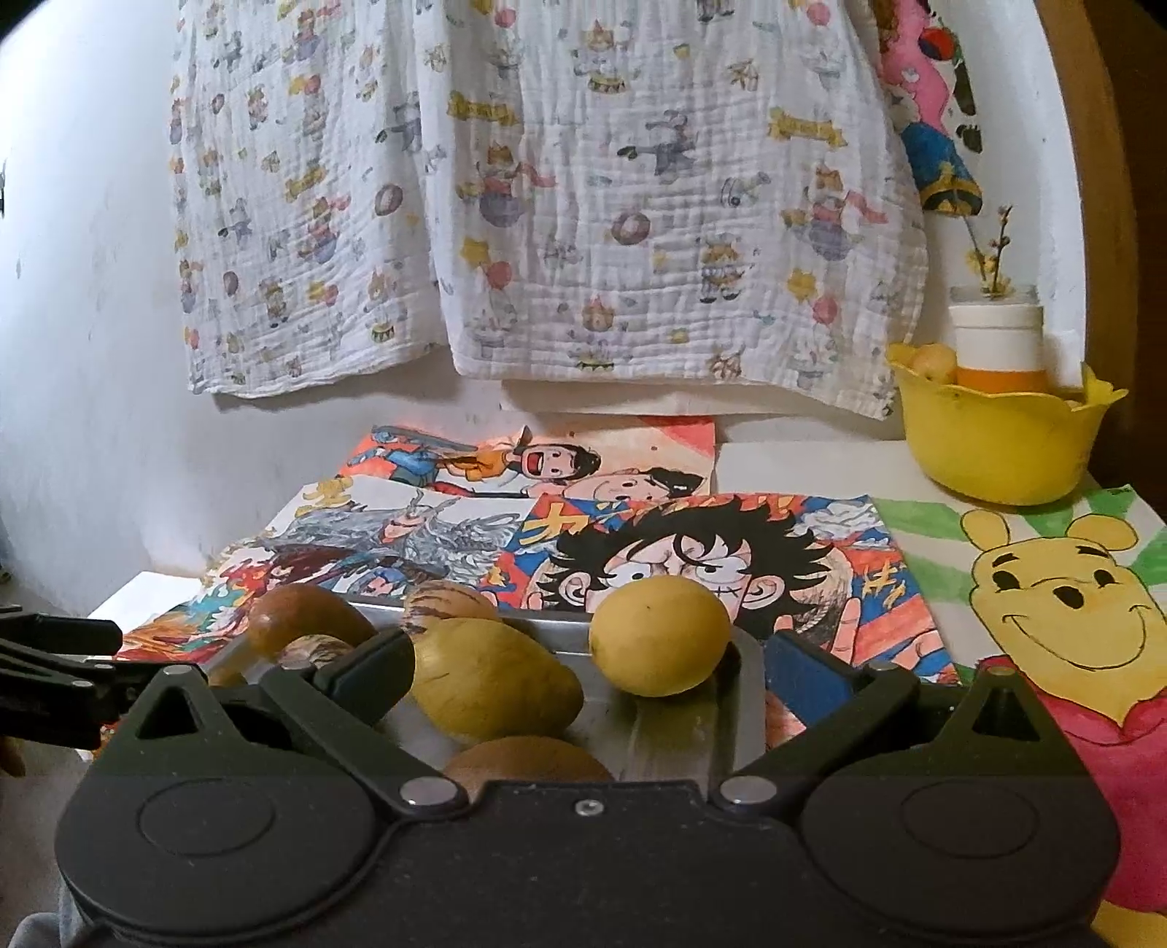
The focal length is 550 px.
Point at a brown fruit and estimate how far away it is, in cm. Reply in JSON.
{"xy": [285, 613], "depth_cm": 25.1}
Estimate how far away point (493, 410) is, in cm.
60.1
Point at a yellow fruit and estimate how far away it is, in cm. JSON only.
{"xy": [658, 636], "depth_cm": 21.8}
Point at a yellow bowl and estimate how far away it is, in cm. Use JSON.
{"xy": [1019, 449], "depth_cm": 29.2}
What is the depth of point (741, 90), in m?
0.374
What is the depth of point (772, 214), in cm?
41.6
